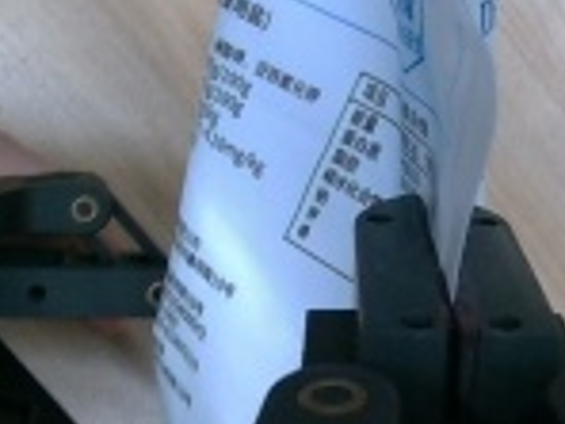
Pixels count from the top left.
Is pixel <169, 307> less than 8.8 centimetres away from where the picture was taken? no
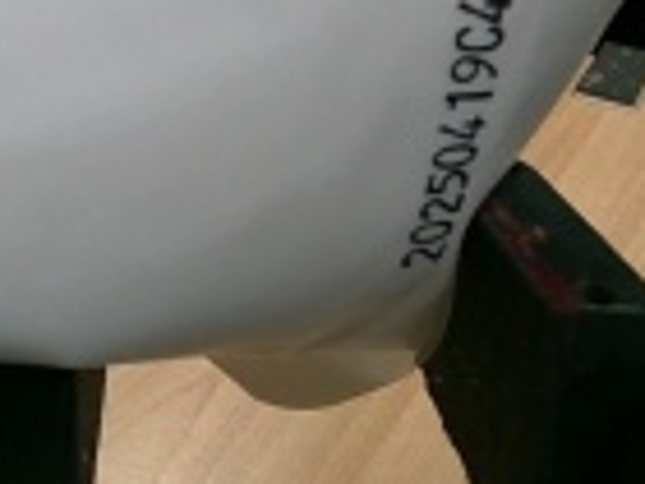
Is pixel <582, 458> less than 20 centimetres away from where the picture was taken? yes
